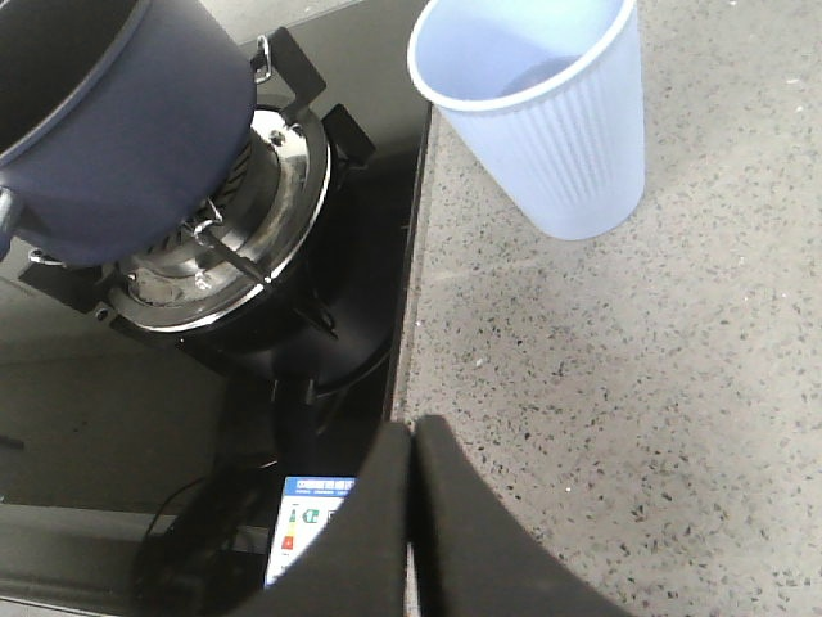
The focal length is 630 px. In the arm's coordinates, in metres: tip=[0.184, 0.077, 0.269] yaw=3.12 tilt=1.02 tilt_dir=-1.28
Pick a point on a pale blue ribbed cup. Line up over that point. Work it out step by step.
Pale blue ribbed cup: pixel (572, 172)
Going straight down, the gripper lands at: (606, 582)
Gap right in the picture ≈ 0.028 m, ignoring height (the point only appears left of the landing spot because of the viewpoint)
Gap up in the picture ≈ 0.136 m
Picture right, in the arm's axes = (cos(yaw), sin(yaw)) = (cos(3.12), sin(3.12)) = (-1.000, 0.022)
Picture up, in the arm's axes = (-sin(yaw), cos(yaw)) = (-0.022, -1.000)
Move = gap right × picture right + gap up × picture up = 0.028 × (-1.000, 0.022) + 0.136 × (-0.022, -1.000) = (-0.031, -0.135) m
Target = tip + move = (0.184, 0.077) + (-0.031, -0.135) = (0.153, -0.058) m
Distance to move = √((-0.031)² + (-0.135)²) = 0.139 m
Lined up to begin with (within 0.02 m)? 0.139 ≥ 0.02, so no
